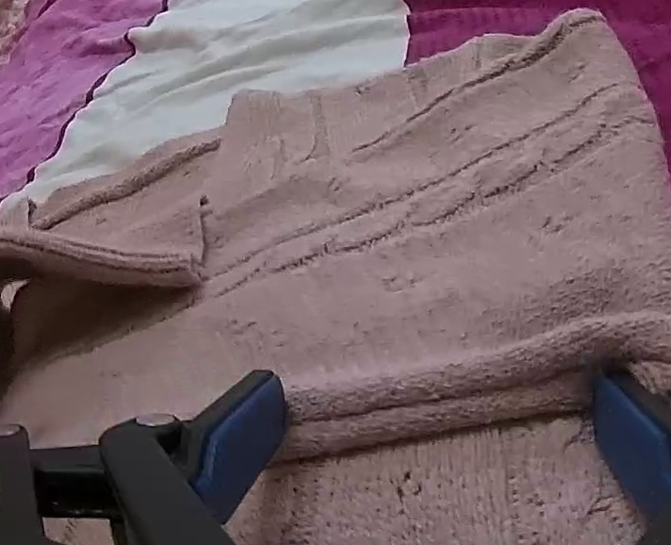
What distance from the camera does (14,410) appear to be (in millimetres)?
207

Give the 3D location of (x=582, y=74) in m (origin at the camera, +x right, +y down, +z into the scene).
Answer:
(0.087, -0.070, 0.232)

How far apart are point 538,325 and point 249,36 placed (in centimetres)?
40.3

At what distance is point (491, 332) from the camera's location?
0.552 ft

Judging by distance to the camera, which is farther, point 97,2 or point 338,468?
point 97,2

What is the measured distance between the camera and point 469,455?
0.146m

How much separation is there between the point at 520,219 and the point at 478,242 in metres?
0.014

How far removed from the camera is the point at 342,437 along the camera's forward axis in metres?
0.159

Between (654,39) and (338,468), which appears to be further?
(654,39)

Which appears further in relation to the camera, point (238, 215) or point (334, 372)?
point (238, 215)

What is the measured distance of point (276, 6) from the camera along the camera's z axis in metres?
0.524

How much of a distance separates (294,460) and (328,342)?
0.127ft

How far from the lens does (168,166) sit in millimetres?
351

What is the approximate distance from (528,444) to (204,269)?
141 millimetres

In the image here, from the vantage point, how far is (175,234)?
0.277 m

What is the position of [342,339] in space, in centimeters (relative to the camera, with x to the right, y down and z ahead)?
(0.2, 1.8, 19.0)

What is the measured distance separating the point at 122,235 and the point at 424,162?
0.151 meters

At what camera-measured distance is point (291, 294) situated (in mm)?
213

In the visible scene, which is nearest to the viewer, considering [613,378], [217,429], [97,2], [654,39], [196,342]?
[217,429]

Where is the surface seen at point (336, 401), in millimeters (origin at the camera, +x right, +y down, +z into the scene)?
(0, 30, 163)

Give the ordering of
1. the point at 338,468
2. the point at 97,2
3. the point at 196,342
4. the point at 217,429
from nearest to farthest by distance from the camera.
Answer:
the point at 217,429 → the point at 338,468 → the point at 196,342 → the point at 97,2

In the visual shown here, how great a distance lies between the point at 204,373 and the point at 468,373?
82 mm

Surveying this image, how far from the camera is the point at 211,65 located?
1.544 ft
